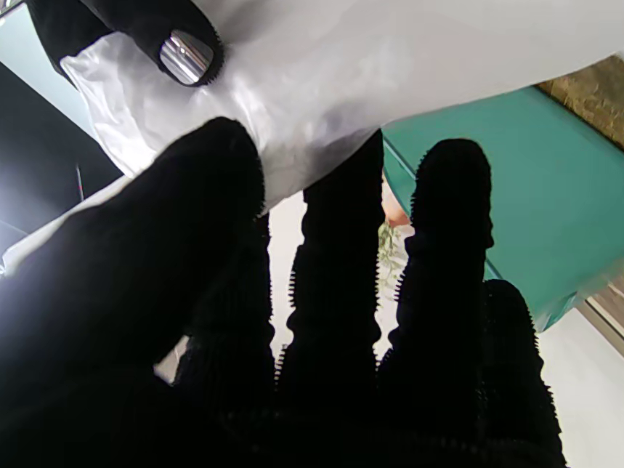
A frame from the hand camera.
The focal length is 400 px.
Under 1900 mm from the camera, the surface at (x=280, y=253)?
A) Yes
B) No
A
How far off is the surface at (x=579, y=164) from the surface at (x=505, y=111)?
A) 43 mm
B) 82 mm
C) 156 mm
B
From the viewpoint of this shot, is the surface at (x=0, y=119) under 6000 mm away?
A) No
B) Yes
B
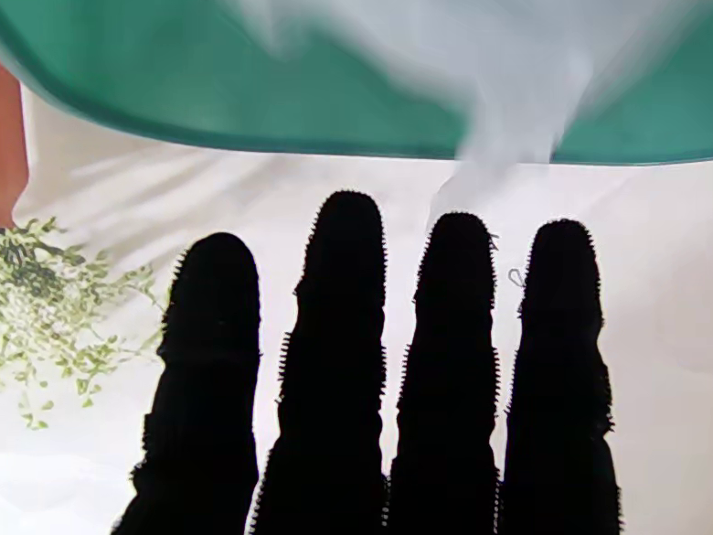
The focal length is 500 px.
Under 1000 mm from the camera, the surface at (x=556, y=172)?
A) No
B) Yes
B
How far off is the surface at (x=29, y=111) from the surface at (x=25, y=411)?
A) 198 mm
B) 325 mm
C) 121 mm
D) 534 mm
A
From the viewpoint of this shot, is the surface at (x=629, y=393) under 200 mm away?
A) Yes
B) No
B
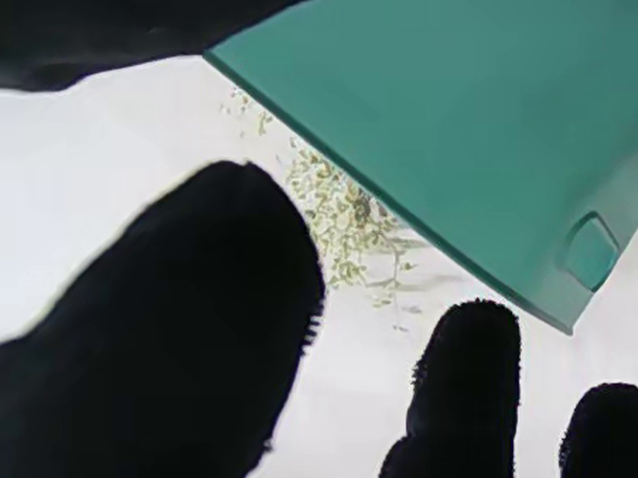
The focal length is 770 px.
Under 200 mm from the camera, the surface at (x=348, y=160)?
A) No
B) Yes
A
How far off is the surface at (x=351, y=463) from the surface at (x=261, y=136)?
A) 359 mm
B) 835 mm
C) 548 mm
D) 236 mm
A
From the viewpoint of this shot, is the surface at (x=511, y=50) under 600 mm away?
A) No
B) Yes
B
